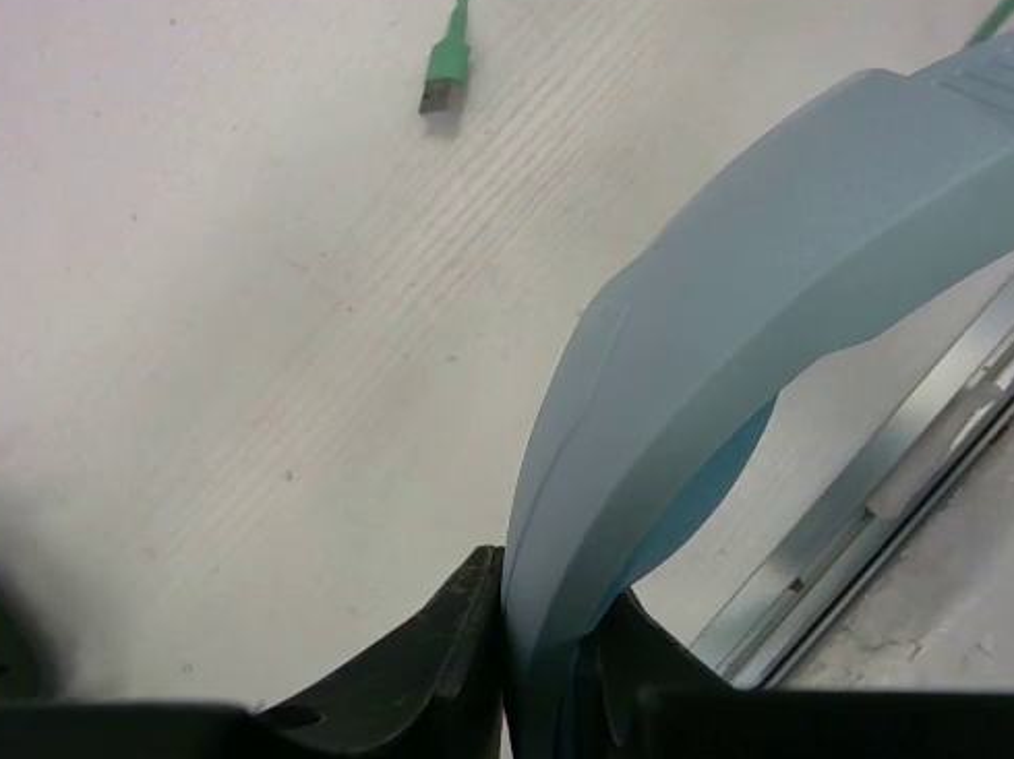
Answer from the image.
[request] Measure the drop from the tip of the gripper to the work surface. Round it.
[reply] Approximately 0.16 m.
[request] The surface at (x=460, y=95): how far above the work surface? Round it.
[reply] Approximately 0.00 m.
